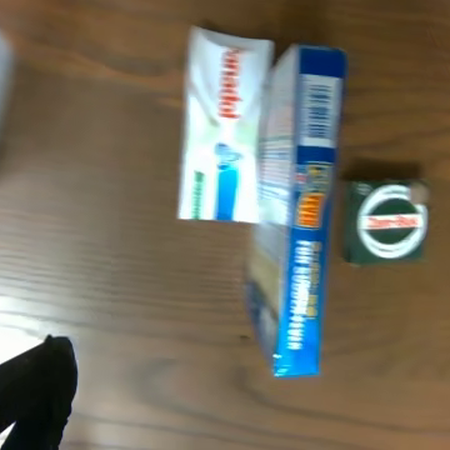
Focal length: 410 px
how far till the fingertips are even with the blue box at <298, 214>
A: 259mm
B: 114mm
C: 172mm
Answer: B
Distance from the jaw tips to the white box at <226, 125> along the approach axis?
A: 186mm
B: 44mm
C: 21mm
D: 90mm
Answer: A
How far does the small dark green box at <388, 224> lie from the point of view of this shot?
A: 461mm
B: 133mm
C: 201mm
D: 305mm
Answer: D
What's the planar correction from the current tool axis to the white box at <226, 125>?
A: left by 32mm; down by 21mm
B: right by 32mm; down by 21mm
C: right by 32mm; up by 21mm
D: left by 32mm; up by 21mm
Answer: D
teleop check: sideways distance from claw to the blue box at <298, 214>?
Answer: Right by 11mm.
left/right distance from the fingertips to the small dark green box at <388, 224>
A: right by 83mm
B: left by 83mm
Answer: A
